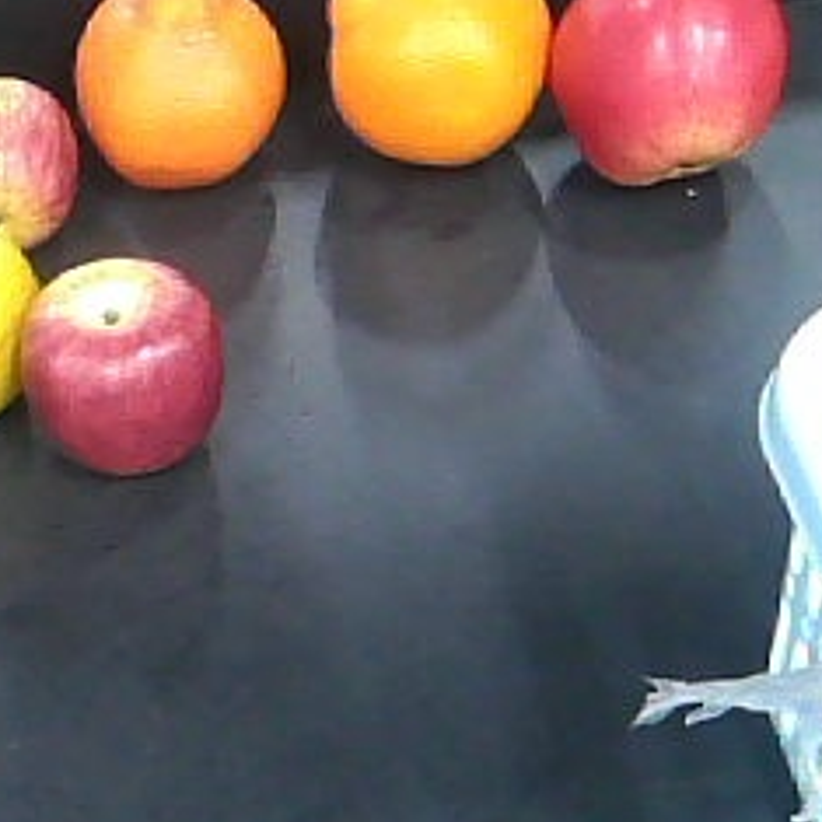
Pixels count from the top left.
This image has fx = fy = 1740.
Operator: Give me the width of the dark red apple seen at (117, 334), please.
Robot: approximately 7.1 centimeters
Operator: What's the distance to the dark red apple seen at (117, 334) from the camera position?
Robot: approximately 61.3 centimeters
